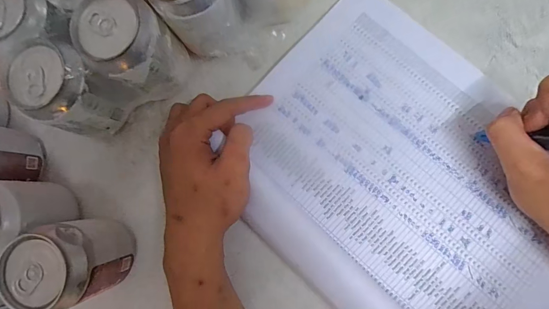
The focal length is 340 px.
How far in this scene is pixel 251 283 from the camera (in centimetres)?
30.1

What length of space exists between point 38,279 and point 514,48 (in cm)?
41.9

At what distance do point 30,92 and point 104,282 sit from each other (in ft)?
0.522

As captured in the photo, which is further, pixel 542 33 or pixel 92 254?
pixel 542 33

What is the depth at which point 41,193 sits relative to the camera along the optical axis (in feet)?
0.944

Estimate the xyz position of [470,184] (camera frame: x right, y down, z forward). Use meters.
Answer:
(0.159, 0.025, 0.293)

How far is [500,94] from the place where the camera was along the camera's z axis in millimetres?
298

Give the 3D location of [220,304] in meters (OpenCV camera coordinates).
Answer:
(-0.041, 0.113, 0.255)

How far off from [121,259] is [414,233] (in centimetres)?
24.5

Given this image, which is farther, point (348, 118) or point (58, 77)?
point (348, 118)

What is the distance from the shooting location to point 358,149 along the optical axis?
297mm

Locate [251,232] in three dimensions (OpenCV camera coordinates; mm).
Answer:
(-21, 70, 307)

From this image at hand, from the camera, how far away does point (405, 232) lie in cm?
28.3

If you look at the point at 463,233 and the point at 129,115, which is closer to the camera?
the point at 463,233

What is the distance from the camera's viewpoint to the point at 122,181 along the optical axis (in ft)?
1.100

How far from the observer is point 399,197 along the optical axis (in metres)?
0.288

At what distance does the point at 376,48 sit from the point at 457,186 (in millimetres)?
135

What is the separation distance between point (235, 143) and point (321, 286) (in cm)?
13.2

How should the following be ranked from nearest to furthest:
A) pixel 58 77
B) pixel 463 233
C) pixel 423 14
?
pixel 58 77 → pixel 463 233 → pixel 423 14

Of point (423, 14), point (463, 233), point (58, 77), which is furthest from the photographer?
point (423, 14)

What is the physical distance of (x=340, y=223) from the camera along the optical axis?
0.947ft

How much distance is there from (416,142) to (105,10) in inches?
10.48

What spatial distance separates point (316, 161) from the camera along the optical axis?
29.6cm
